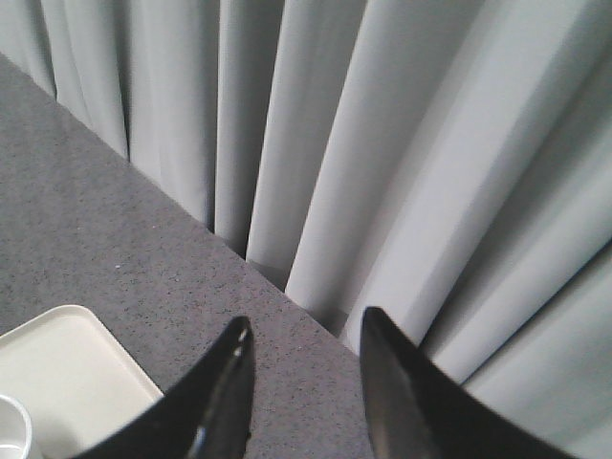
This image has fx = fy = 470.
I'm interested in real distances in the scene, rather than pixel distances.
The straight-line distance between point (248, 56) and point (142, 390) is 37 cm.
The straight-line distance between point (209, 276) and point (474, 424) is 59 cm.
The straight-line distance between point (221, 180) and point (464, 79) is 35 cm.
Of the pair point (238, 355) and point (209, 276), the one farther out is point (209, 276).
